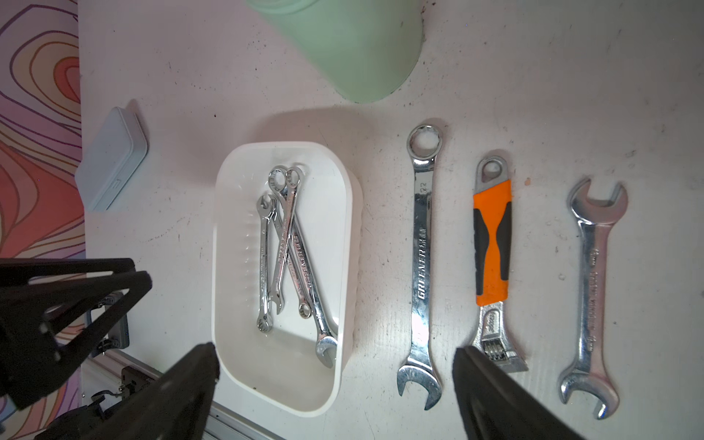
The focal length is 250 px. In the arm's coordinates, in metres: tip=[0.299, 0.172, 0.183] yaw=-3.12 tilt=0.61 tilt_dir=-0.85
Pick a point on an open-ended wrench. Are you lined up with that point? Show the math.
Open-ended wrench: pixel (416, 371)
Spot straight below the gripper: (411, 272)
Error right in the image ≈ 0.005 m
Error up in the image ≈ -0.094 m
Image right, in the arm's axes = (cos(yaw), sin(yaw)) = (cos(-3.12), sin(-3.12)) = (-1.000, -0.022)
Image up, in the arm's axes = (-sin(yaw), cos(yaw)) = (0.022, -1.000)
Move = error right × image right + error up × image up = 0.005 × (-1.000, -0.022) + (-0.094) × (0.022, -1.000) = (-0.007, 0.094) m
New position = tip + move = (0.299, 0.172) + (-0.007, 0.094) = (0.292, 0.266) m
Length of the move = √((-0.007)² + 0.094²) = 0.094 m
Lined up (within 0.02 m)? 0.094 ≥ 0.02, so no
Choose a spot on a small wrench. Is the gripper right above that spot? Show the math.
Small wrench: pixel (265, 206)
Spot straight below the gripper: (411, 272)
Error right in the image ≈ -0.190 m
Error up in the image ≈ 0.064 m
Image right, in the arm's axes = (cos(yaw), sin(yaw)) = (cos(-3.12), sin(-3.12)) = (-1.000, -0.022)
Image up, in the arm's axes = (-sin(yaw), cos(yaw)) = (0.022, -1.000)
Move = error right × image right + error up × image up = -0.190 × (-1.000, -0.022) + 0.064 × (0.022, -1.000) = (0.191, -0.060) m
New position = tip + move = (0.299, 0.172) + (0.191, -0.060) = (0.490, 0.112) m
Length of the move = √(0.191² + (-0.060)²) = 0.200 m
Lined up (within 0.02 m)? 0.200 ≥ 0.02, so no
